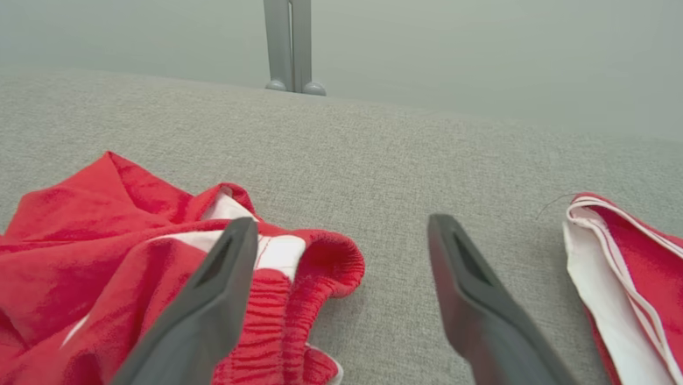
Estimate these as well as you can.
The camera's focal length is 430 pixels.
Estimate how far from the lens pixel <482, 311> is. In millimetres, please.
Pixel <482, 311> sits about 80 millimetres away.
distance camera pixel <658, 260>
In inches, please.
Somewhere near 8.4 inches.
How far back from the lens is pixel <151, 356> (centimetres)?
Looks like 6.6 centimetres.
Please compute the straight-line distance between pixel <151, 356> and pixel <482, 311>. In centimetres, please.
Approximately 5.7 centimetres.
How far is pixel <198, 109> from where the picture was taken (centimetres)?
37.9 centimetres from the camera.
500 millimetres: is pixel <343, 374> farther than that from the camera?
No.
